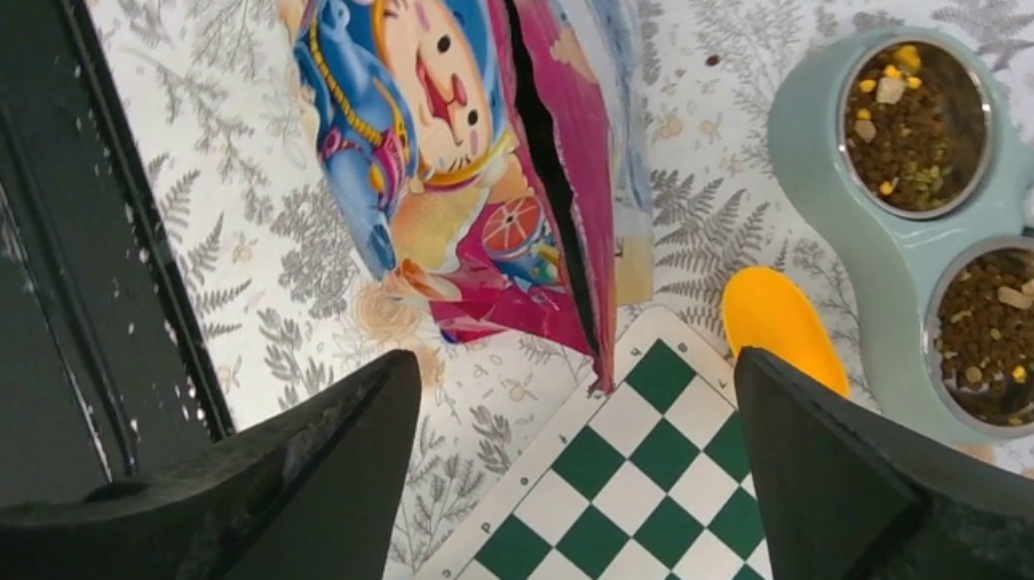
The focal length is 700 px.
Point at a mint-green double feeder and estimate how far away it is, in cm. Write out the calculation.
Location: (906, 250)
Edges: (855, 35), (1030, 433)
Size in the image = sqrt((1030 - 855)^2 + (433 - 35)^2) = 435 px
Physical size: about 28.9 cm
Depth = focal length * physical size / size in the image = 700 * 28.9 / 435 = 46.5 cm
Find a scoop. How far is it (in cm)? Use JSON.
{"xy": [770, 316], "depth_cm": 43.3}
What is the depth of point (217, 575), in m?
0.07
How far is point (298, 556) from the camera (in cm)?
8.8
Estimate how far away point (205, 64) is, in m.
0.42
